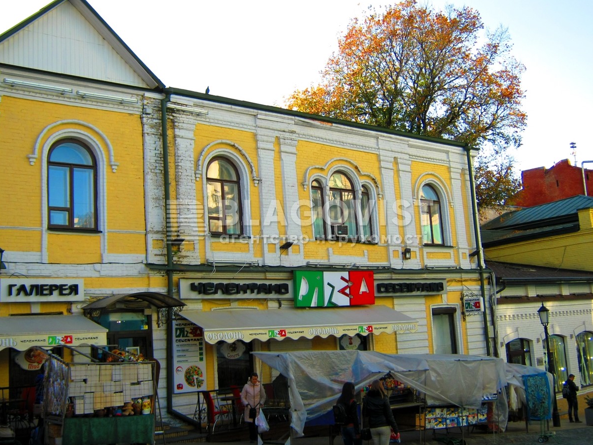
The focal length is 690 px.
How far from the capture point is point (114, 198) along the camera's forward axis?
15456 millimetres

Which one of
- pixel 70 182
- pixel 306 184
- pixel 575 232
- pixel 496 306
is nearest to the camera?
pixel 70 182

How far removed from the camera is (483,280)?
22600 mm

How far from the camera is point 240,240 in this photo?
681 inches

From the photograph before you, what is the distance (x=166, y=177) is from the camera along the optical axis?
1622 cm

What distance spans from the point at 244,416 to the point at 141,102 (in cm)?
754

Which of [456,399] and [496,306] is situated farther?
[496,306]

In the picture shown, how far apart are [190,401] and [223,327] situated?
1.92 meters

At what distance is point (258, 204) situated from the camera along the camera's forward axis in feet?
58.8

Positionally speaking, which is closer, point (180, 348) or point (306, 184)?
point (180, 348)

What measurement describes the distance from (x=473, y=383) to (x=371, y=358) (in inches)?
113

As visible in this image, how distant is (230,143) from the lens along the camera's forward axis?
691 inches

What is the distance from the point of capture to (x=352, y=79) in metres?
32.8

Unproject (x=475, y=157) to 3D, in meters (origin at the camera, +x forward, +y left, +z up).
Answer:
(24.14, -6.28, 2.30)

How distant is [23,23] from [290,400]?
9679mm

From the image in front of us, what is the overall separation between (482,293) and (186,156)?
11.2 m

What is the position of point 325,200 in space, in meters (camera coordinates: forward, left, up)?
(19.51, -0.82, 0.61)

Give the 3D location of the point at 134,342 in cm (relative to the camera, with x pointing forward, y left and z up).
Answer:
(1518, 358, -264)

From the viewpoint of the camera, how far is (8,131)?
562 inches

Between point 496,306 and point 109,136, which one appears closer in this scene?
point 109,136

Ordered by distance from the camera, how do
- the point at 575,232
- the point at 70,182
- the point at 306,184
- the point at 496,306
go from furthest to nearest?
the point at 575,232 → the point at 496,306 → the point at 306,184 → the point at 70,182

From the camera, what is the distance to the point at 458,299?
71.9 ft

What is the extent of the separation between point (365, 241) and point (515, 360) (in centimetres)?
796
